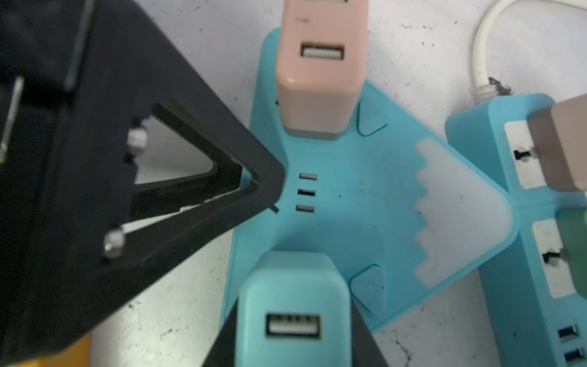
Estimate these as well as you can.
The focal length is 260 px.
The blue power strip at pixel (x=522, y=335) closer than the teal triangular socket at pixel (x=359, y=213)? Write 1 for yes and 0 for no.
0
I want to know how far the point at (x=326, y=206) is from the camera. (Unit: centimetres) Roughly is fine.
11 cm.
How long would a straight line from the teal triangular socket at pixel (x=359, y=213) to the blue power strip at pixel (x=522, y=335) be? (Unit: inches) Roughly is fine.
5 in.
